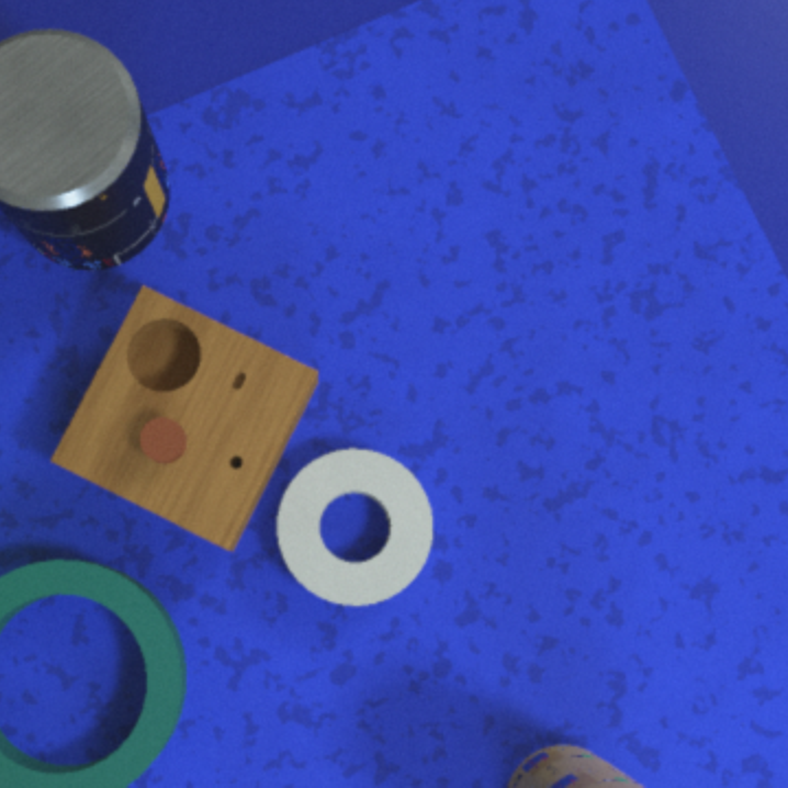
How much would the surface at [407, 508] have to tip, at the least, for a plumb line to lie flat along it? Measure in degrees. Approx. 90 degrees.
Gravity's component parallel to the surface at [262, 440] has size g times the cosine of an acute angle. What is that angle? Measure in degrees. Approx. 90 degrees.
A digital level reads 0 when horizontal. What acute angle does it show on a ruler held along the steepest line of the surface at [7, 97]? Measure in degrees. Approx. 0 degrees.
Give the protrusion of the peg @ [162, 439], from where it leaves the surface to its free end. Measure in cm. Approx. 1.1 cm.
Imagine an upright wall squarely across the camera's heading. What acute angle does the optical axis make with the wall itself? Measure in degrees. Approx. 9 degrees.
